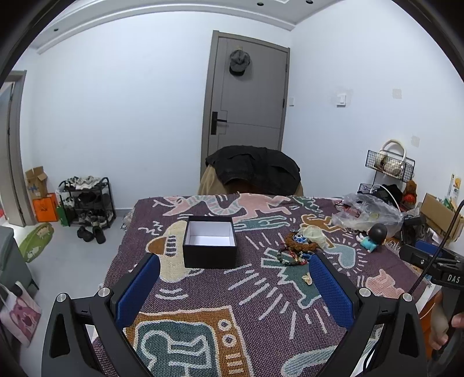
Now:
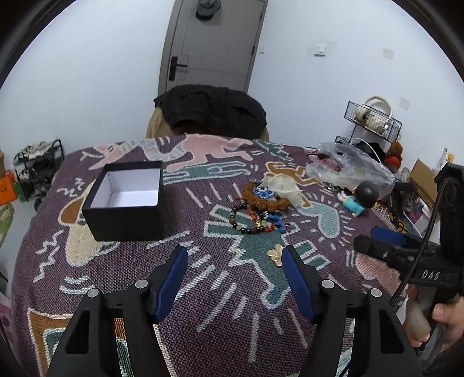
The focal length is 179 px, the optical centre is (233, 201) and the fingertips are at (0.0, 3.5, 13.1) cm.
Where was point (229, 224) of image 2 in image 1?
[277, 260]
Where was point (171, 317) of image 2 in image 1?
[242, 311]
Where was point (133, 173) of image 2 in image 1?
[210, 223]
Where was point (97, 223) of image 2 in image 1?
[193, 255]
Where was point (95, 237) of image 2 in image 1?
[185, 265]
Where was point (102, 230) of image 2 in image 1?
[193, 260]
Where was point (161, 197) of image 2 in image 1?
[235, 242]
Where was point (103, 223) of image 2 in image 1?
[198, 255]
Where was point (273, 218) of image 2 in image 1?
[306, 256]
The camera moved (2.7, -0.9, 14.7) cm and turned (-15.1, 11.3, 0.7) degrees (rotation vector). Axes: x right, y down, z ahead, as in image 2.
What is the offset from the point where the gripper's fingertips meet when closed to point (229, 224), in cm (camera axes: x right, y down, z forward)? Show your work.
Match in image 1: (277, 260)
Lens distortion: too large to triangulate
Depth ~ 27.4 cm
Right of the camera = (x - centre x) * depth / focal length = (229 - 233) * 27.4 / 179 = -0.6 cm
Down from the camera = (y - centre y) * depth / focal length = (224 - 201) * 27.4 / 179 = 3.5 cm
Offset = (right, down, depth) - fingertips = (-0.6, 3.5, 27.4) - (0.0, 3.5, 13.1) = (-0.6, 0.0, 14.3) cm
Between the fingers? no
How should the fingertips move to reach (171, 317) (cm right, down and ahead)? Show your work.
Match in image 1: (242, 311)
Lens distortion: significant, but it mostly cancels in the depth
With the camera's turn undone = (242, 311) rotated by (15.1, -11.3, -0.7) degrees = (208, 255)
Shift in y = 255 - 317 = -62 px
Pixels from centre = 255 - 201 = 54 px
Depth = (focal length * move down - pixels from centre * move ahead) / shift = (179 * (-0.9) - 54 * 14.7) / (-62) = (-161.1 - 793.8) / (-62) = -954.9 / (-62) = 15.4 cm
Right of the camera ~ -6.7 cm
Down from the camera ~ 12.4 cm
Offset = (right, down, depth) - fingertips = (-6.7, 12.4, 15.4) - (0.0, 3.5, 13.1) = (-6.7, 8.9, 2.3) cm
Between the fingers? no
